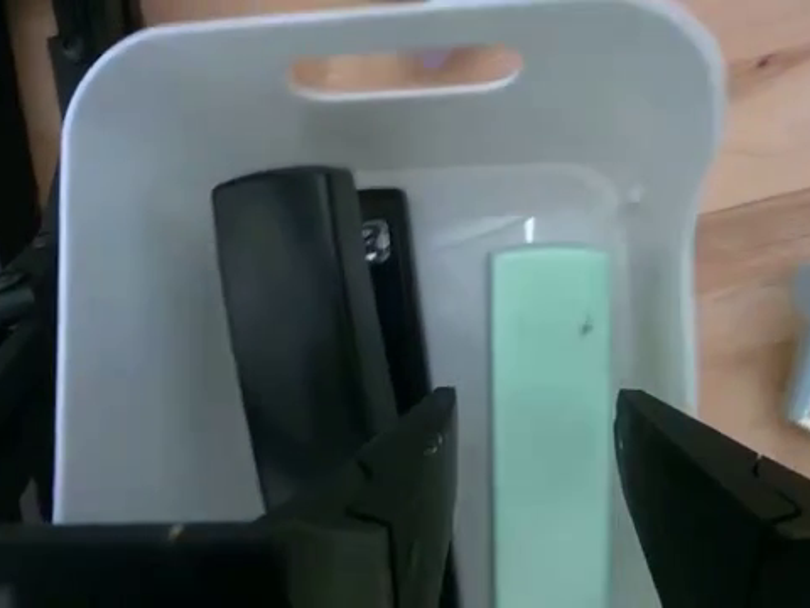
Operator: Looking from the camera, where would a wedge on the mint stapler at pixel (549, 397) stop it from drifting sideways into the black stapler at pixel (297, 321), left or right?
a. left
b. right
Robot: a
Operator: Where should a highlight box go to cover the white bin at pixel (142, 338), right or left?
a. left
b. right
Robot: a
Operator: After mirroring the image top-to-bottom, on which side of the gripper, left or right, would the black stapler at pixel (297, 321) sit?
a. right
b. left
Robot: b
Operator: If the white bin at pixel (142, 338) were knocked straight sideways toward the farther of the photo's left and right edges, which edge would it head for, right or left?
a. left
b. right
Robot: b
